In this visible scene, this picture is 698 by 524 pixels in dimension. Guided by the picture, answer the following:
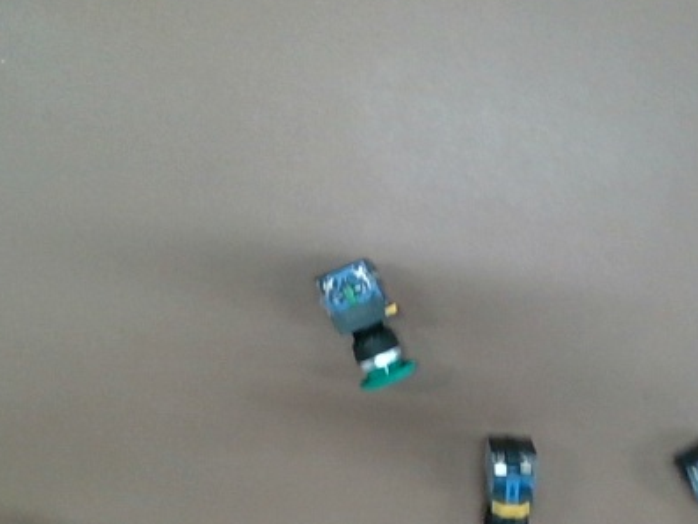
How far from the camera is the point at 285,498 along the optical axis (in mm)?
463

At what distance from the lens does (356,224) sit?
44.0cm

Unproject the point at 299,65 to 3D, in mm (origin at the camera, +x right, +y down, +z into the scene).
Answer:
(-29, -120, 435)

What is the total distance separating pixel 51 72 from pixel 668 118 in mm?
386

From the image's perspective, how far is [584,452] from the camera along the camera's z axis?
434 mm

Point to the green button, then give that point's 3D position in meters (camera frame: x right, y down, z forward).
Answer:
[361,322], at (0.008, 0.038, 0.419)

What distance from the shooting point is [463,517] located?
0.448 m

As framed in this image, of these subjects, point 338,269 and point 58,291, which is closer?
point 338,269

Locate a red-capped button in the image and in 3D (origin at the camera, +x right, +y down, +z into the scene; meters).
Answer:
(510, 502), at (0.102, 0.151, 0.411)

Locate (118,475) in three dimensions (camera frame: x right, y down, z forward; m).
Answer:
(-0.159, 0.148, 0.476)

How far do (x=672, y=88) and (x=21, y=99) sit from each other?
40.7cm

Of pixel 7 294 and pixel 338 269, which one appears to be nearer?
pixel 338 269

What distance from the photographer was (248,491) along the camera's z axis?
46.6 cm

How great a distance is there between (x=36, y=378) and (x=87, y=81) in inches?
7.87

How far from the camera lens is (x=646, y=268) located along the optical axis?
16.45 inches

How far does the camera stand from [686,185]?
410 mm

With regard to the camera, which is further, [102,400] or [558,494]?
[102,400]

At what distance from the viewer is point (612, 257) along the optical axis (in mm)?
420

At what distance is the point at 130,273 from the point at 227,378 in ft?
0.306
